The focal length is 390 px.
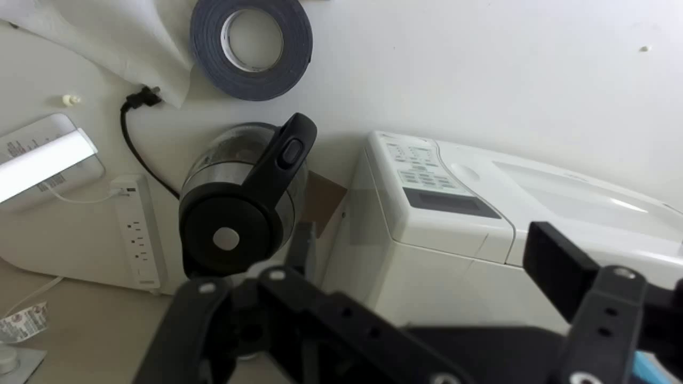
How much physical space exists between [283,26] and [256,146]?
6.19 inches

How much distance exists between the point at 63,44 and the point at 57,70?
0.132ft

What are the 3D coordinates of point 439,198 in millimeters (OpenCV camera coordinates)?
(89, 5, 367)

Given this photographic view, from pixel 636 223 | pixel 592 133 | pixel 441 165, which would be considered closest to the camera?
pixel 441 165

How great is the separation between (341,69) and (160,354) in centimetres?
52.5

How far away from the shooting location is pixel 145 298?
71.0cm

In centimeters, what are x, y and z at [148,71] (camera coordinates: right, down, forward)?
(-26.7, -16.7, 53.2)

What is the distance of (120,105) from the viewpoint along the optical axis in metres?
0.563

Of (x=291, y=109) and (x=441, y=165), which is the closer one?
(x=441, y=165)

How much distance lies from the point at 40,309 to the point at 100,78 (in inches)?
15.77

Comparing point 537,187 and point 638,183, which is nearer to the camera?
point 537,187

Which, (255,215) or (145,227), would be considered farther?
(145,227)

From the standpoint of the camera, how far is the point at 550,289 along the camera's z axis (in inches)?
5.52

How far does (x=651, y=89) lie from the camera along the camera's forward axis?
59.0 cm

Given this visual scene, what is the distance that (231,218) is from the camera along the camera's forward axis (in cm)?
40.5

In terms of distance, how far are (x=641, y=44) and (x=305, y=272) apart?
0.665 meters

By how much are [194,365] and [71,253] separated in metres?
0.726

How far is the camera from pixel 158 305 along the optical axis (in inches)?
27.69

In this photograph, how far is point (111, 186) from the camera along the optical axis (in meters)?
0.586

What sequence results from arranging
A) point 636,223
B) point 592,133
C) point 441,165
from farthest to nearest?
point 592,133 → point 636,223 → point 441,165

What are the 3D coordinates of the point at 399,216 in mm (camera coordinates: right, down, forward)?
(47, 19, 334)

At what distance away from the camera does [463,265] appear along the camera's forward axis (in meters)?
0.339

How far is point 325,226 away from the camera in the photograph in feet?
2.173
